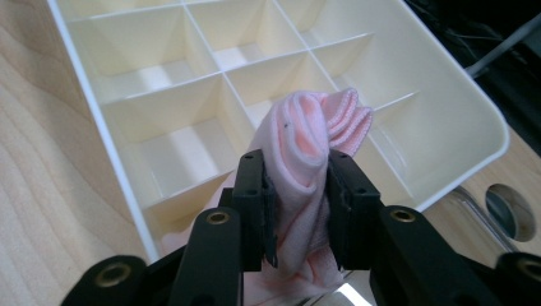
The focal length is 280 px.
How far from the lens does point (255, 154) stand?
0.315ft

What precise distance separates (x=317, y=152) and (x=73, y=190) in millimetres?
150

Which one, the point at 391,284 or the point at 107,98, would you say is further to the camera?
the point at 107,98

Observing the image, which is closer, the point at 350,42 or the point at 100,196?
the point at 100,196

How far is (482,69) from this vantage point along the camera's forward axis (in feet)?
4.074

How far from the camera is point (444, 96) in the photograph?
0.592ft

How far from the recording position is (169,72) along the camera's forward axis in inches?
8.08

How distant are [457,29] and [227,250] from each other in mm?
1787

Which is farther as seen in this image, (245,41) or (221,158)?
(245,41)

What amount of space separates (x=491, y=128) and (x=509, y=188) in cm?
12.9

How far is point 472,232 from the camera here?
21.4 cm

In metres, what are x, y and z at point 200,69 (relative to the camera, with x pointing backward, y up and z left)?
(-0.192, 0.058, 0.048)

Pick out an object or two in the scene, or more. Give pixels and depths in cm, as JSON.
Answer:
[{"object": "rolled pink cloth", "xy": [306, 153], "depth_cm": 8.8}]

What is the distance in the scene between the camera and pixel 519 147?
0.269 m

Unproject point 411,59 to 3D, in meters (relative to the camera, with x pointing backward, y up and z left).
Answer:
(-0.192, 0.065, -0.098)

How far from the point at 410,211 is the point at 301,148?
0.036 meters

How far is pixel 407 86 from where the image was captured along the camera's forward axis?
20.0 centimetres

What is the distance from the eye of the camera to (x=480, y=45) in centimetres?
139.6
